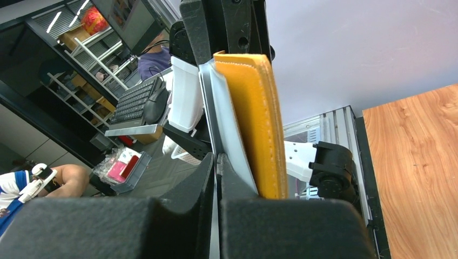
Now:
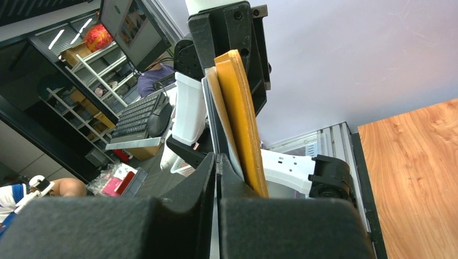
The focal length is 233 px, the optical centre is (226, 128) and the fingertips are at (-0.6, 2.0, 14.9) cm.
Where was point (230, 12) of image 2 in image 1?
out of view
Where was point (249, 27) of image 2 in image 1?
[248, 12]
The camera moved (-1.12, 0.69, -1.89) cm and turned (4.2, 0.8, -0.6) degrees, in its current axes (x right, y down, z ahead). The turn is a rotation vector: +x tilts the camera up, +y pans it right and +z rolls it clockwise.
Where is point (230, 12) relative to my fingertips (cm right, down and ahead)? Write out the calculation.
Match in image 1: out of view, so can't triangulate
Estimated depth ≈ 20.1 cm
Right of the camera = (x - centre x) · depth / focal length = (230 - 226) · 20.1 / 233 = 0.3 cm
Down from the camera = (y - centre y) · depth / focal length = (12 - 128) · 20.1 / 233 = -10.0 cm
From the fingertips = (right, down, depth) - fingertips = (0.3, -10.0, 20.1) - (-0.6, 2.0, 14.9) = (0.9, -12.0, 5.2) cm
Between the fingers? no
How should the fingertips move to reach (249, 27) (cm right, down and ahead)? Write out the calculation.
Match in image 1: (248, 12)
Lens distortion: small
Corrected for the turn = (248, 12) rotated by (-4.2, -0.8, 0.6) degrees = (245, 33)
Disparity in y = 33 - 27 = 6 px, too small to triangulate
Estimated depth ≈ 20.4 cm
Right of the camera = (x - centre x) · depth / focal length = (249 - 226) · 20.4 / 233 = 2.0 cm
Down from the camera = (y - centre y) · depth / focal length = (27 - 128) · 20.4 / 233 = -8.8 cm
From the fingertips = (right, down, depth) - fingertips = (2.0, -8.8, 20.4) - (-0.6, 2.0, 14.9) = (2.6, -10.8, 5.5) cm
Between the fingers? no
